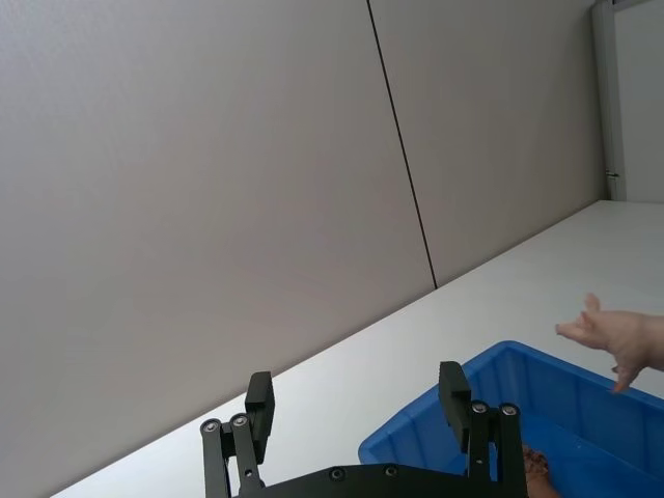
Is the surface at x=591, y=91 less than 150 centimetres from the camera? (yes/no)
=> yes
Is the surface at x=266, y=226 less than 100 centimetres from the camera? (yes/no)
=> yes
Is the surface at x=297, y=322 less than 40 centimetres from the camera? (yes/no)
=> no
